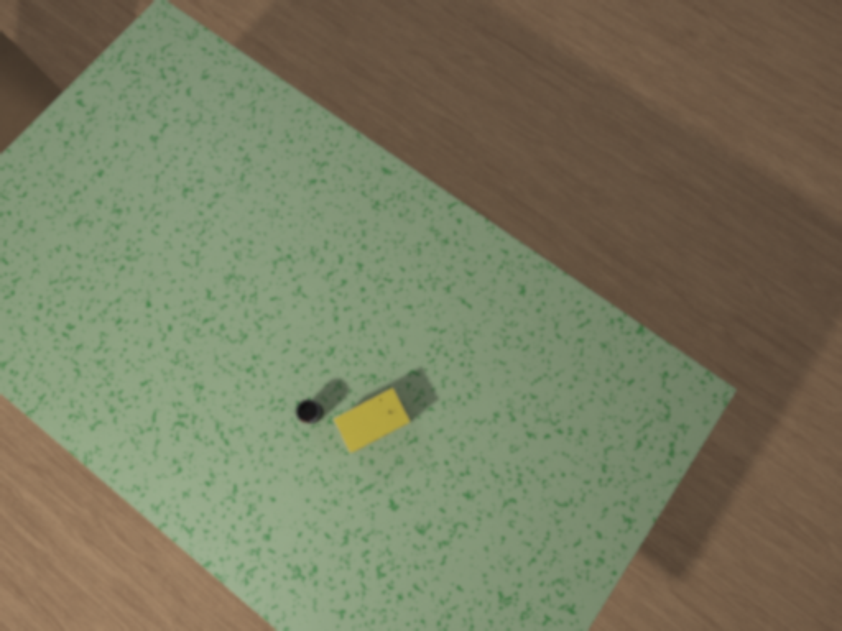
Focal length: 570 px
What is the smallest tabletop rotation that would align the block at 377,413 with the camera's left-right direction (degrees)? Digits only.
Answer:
27
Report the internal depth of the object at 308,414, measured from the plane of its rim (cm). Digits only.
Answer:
5.7
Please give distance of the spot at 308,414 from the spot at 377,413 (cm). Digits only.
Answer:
16.1
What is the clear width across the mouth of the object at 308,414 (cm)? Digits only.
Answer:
4.3
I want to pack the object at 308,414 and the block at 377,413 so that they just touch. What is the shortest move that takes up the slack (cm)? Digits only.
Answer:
3.0
